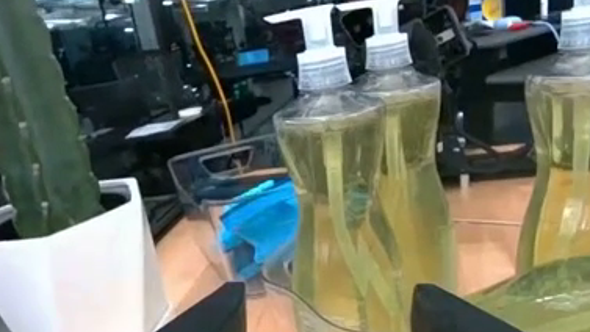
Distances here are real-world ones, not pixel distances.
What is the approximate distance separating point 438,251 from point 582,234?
0.331 feet

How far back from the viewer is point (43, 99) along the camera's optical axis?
1.257ft

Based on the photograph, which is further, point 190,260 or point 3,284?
point 190,260

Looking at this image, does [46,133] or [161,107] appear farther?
[161,107]

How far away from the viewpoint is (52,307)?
1.212ft

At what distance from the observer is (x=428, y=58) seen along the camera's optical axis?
536 millimetres

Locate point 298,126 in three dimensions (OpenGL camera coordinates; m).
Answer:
(0.002, 0.021, -0.279)

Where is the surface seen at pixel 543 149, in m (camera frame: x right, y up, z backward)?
(0.145, 0.009, -0.300)

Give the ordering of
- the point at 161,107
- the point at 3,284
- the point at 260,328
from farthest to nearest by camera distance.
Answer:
the point at 161,107 → the point at 260,328 → the point at 3,284

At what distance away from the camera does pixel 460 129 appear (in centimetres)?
73.5

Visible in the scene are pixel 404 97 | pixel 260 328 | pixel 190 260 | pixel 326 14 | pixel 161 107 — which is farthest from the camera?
pixel 161 107

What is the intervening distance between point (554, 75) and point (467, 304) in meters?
0.24

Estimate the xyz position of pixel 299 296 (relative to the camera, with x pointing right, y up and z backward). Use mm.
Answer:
(3, -84, -319)

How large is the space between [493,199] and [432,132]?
0.42 m

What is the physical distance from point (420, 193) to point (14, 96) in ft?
0.98

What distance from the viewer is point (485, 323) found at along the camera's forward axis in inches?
3.28

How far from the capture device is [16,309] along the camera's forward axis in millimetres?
388

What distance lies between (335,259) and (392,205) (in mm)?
59

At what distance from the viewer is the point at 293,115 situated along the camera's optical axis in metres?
0.28

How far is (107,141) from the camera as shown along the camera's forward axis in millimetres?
2490

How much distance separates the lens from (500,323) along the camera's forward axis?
83 millimetres

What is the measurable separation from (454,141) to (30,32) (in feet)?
1.88

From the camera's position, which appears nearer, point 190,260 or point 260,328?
point 260,328
